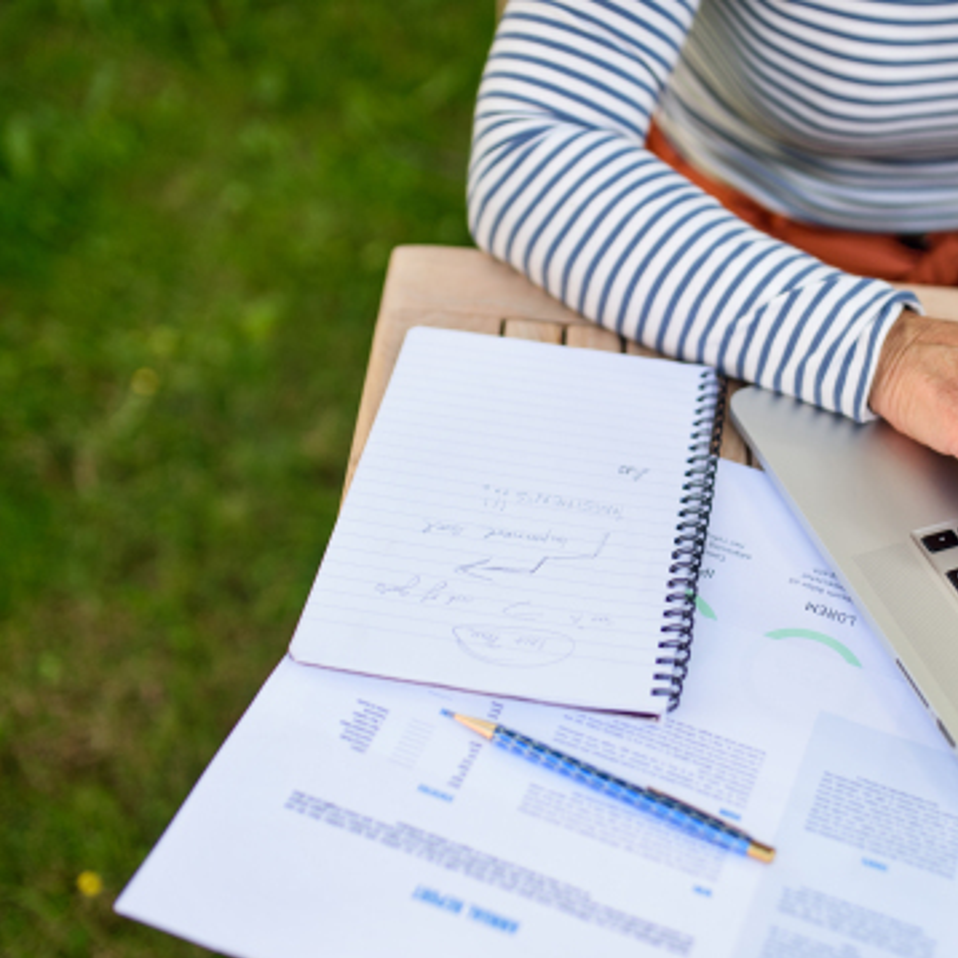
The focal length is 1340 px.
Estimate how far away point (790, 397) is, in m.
0.65
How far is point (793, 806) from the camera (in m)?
0.51
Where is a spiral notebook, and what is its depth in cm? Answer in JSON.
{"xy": [523, 525], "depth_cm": 58.0}
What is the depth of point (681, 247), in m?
0.65
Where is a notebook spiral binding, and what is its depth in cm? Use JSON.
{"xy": [691, 541], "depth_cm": 58.0}
